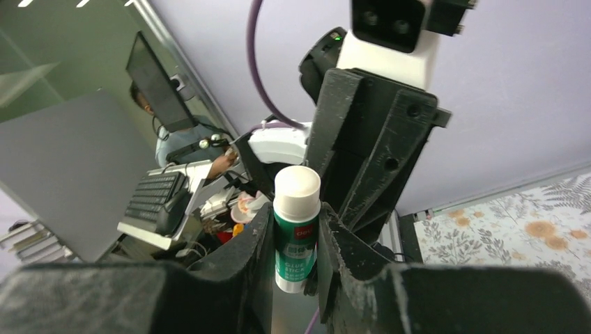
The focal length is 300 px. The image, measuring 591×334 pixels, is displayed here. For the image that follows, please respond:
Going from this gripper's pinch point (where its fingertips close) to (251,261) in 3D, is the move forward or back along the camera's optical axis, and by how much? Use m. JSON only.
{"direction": "back", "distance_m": 0.072}

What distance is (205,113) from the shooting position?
32.32 inches

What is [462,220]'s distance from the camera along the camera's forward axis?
0.69m

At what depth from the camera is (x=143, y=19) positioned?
734 millimetres

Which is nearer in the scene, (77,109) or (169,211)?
(169,211)

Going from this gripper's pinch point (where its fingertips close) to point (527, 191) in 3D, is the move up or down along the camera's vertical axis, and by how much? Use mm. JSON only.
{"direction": "down", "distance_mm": 29}

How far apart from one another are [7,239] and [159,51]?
1.54 meters

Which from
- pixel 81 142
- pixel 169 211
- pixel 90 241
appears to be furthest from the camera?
pixel 81 142

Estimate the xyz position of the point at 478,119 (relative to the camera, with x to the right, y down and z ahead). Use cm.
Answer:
(41.8, -11.9, 69.5)

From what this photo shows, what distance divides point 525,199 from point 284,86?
599mm

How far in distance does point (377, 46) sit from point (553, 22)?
2.053 feet

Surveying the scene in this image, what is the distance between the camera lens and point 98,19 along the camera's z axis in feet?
6.89

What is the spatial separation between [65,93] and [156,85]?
7.776 feet

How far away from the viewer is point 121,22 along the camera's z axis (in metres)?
2.10

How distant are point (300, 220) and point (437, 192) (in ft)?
2.59

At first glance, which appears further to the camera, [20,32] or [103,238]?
[20,32]

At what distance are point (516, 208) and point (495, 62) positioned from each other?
31.4 cm

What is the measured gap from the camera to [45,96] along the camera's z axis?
243.7 cm

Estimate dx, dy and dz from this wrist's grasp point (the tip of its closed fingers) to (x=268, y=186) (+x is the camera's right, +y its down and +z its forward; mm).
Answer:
(-54, 12, 407)

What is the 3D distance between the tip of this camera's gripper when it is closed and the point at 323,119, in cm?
6.2

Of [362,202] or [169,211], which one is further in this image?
[169,211]

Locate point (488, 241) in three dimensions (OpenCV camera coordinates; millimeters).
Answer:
(387, 146, 610)

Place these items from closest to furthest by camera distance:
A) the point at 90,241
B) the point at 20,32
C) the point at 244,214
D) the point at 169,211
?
the point at 169,211 < the point at 244,214 < the point at 90,241 < the point at 20,32

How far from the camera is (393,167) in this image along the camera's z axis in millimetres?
172

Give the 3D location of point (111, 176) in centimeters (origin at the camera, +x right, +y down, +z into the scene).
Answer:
(-130.4, 4.2, 208.4)

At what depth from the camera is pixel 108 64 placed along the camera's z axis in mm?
2250

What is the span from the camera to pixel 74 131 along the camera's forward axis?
1.98m
